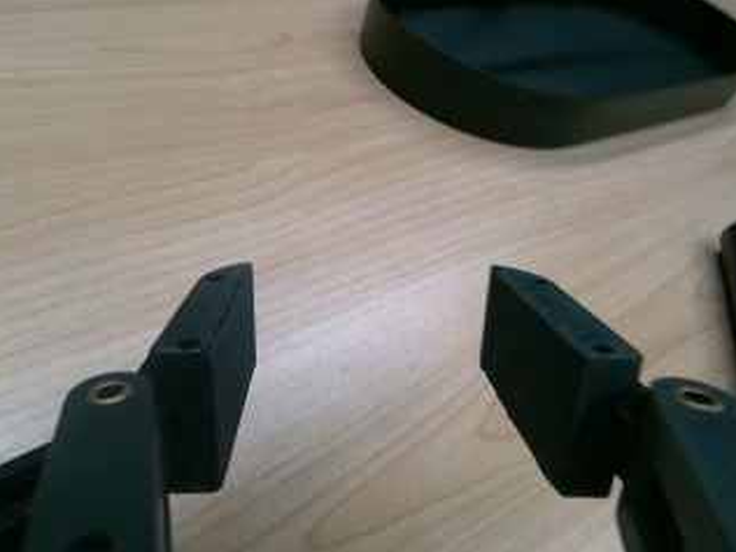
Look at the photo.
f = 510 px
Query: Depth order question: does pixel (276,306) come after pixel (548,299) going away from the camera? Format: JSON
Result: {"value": true}
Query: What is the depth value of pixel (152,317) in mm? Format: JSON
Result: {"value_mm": 145}
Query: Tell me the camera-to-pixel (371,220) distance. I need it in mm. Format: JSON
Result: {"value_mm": 197}
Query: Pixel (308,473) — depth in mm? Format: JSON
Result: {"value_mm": 130}
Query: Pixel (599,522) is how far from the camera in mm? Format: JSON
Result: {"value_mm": 145}
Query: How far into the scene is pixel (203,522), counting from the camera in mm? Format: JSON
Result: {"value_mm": 116}
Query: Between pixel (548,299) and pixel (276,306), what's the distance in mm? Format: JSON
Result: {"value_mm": 93}
